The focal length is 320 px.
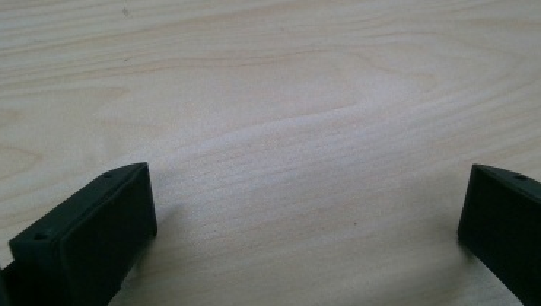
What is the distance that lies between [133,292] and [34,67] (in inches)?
4.05

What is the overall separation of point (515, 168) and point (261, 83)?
96 millimetres

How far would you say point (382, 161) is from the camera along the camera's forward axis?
10.9cm

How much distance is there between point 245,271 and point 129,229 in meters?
0.04

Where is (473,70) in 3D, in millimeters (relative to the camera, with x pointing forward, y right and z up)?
(125, 82, 33)

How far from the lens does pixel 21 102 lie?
12.5 centimetres

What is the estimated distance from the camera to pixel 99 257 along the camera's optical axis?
6.7 centimetres

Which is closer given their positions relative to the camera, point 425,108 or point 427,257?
point 427,257

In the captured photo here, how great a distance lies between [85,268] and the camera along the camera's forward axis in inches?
2.47

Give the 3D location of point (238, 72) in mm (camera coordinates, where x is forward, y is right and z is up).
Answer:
(128, -13, 32)

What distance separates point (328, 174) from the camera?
107 millimetres

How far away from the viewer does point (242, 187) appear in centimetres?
10.6

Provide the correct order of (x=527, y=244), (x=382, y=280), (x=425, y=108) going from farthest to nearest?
1. (x=425, y=108)
2. (x=382, y=280)
3. (x=527, y=244)

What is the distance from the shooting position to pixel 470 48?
131 mm

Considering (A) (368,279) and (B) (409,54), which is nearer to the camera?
(A) (368,279)

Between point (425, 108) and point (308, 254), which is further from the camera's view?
point (425, 108)

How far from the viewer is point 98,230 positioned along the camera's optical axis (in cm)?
6.7

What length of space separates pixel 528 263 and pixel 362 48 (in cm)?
9.8

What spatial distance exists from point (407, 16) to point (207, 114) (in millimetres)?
98

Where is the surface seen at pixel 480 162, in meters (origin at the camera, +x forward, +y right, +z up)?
(0.108, 0.073, -0.003)

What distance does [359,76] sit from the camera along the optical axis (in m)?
0.13

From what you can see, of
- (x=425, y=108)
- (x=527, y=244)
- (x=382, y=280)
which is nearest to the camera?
(x=527, y=244)

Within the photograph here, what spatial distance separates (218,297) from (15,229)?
0.07 m
